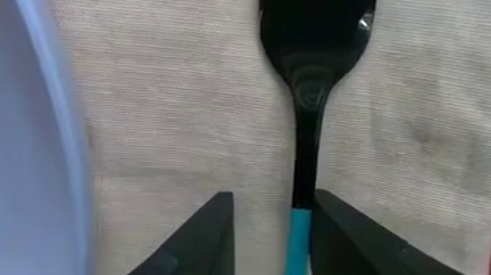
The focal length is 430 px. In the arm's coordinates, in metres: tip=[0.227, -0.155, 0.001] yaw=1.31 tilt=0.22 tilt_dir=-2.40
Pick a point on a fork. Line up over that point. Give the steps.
Fork: at (316, 13)
Where the gripper would land: (270, 205)
Gap right in the picture: about 0.009 m
Gap up in the picture: about 0.048 m
Picture right, in the arm's axes = (cos(yaw), sin(yaw)) = (cos(1.31), sin(1.31)) = (0.258, 0.966)
Picture up, in the arm's axes = (-sin(yaw), cos(yaw)) = (-0.966, 0.258)
Move = gap right * picture right + gap up * picture up = 0.009 * (0.258, 0.966) + 0.048 * (-0.966, 0.258) = (-0.044, 0.021) m
Target = tip + move = (0.227, -0.155) + (-0.044, 0.021) = (0.183, -0.134) m
Length of the move = sqrt((-0.044)^2 + 0.021^2) = 0.049 m
Lined up to begin with (within 0.02 m)? 0.049 >= 0.02, so no
